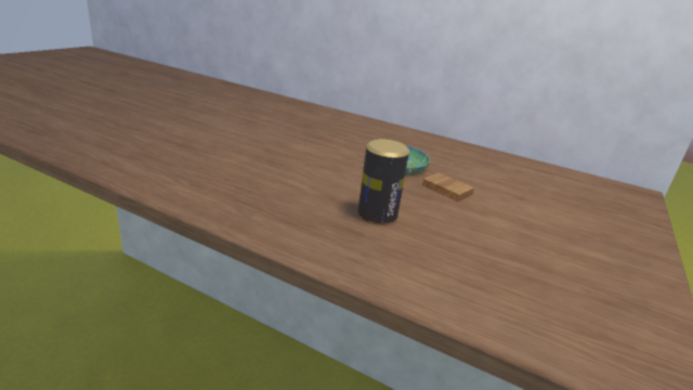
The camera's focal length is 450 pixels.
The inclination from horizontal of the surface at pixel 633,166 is 90°.
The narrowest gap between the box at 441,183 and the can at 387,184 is 13.0 centimeters.
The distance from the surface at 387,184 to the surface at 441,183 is 20.3 centimeters.
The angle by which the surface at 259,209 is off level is 0°.
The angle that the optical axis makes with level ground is 27°.
